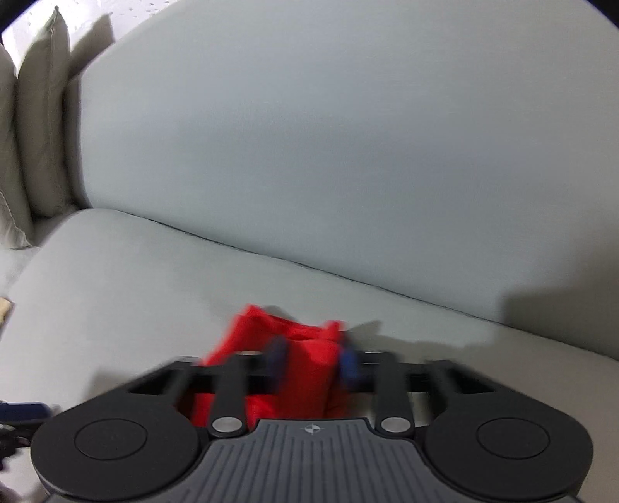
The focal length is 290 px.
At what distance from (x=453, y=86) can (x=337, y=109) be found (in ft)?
0.32

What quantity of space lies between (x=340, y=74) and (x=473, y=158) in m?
0.12

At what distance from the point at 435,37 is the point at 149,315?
333 mm

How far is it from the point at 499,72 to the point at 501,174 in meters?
0.08

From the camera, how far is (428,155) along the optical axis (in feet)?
0.64

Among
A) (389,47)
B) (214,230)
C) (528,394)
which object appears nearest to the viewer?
(528,394)

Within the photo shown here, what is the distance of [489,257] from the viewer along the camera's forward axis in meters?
0.20

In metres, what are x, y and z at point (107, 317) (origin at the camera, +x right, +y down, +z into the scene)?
(-0.208, 0.046, 0.232)

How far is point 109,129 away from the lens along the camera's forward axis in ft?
1.16

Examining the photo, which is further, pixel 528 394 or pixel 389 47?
pixel 389 47

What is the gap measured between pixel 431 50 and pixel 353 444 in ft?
0.79

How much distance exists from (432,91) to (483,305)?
6.69 inches

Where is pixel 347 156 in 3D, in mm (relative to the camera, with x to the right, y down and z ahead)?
(27, -95, 224)

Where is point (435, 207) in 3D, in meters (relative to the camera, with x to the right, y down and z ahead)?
(0.095, -0.050, 0.209)

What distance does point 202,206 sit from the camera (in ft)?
1.06

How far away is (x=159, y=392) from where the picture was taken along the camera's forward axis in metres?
0.07

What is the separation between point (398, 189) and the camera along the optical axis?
21.7 centimetres

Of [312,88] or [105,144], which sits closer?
[312,88]

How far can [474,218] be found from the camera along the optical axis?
0.20 meters

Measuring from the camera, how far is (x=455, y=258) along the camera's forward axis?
8.56 inches

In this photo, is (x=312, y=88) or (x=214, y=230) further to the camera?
(x=214, y=230)

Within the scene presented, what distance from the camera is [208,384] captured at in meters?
0.08

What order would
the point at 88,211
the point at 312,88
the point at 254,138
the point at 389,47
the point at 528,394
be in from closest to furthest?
1. the point at 528,394
2. the point at 389,47
3. the point at 312,88
4. the point at 254,138
5. the point at 88,211
